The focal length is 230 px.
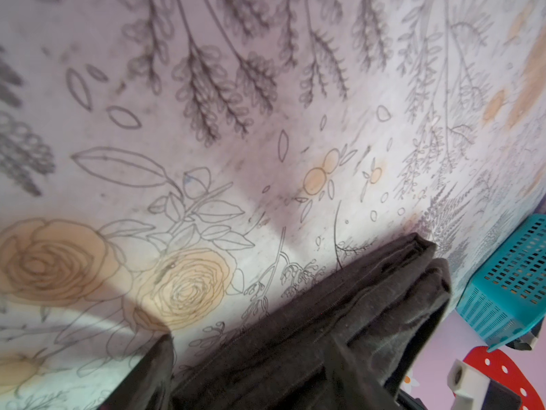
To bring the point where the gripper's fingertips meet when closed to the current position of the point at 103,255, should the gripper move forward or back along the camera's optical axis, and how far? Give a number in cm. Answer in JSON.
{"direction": "back", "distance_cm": 3.3}

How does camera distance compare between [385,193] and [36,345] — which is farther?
[385,193]

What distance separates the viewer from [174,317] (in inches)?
3.35

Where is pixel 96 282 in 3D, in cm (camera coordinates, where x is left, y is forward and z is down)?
(5.1, 6.1, 2.1)

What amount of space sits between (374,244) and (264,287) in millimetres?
90

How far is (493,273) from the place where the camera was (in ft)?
1.692

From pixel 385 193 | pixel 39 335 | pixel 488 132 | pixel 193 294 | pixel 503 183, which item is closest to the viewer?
pixel 39 335

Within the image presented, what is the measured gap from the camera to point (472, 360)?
0.685 metres

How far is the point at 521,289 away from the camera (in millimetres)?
477

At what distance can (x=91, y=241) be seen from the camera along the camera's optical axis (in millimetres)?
55

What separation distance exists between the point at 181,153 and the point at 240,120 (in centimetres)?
1.9

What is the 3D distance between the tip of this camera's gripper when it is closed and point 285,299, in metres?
0.040

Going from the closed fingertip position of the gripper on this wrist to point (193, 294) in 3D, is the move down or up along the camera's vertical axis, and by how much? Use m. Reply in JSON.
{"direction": "up", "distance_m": 0.022}

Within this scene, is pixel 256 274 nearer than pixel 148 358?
No

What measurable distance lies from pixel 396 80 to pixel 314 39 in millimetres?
45

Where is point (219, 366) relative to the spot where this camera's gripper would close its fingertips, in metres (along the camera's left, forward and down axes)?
(0.017, 0.017, 0.020)

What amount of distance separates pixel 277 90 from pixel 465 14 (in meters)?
0.091

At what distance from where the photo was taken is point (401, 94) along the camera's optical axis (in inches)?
4.02

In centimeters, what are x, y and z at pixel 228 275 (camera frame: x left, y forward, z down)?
(1.8, 9.2, 2.7)

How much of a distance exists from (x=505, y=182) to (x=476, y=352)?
2.164ft

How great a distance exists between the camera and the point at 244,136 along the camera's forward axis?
68 mm

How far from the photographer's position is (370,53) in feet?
0.269

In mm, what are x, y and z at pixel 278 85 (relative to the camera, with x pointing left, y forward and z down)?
(-1, 67, -32)

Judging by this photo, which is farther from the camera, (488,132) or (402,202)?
(488,132)

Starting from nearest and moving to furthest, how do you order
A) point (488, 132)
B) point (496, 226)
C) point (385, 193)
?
1. point (385, 193)
2. point (488, 132)
3. point (496, 226)

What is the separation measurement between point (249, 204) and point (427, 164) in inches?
4.78

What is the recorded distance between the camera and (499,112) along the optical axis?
17.1 centimetres
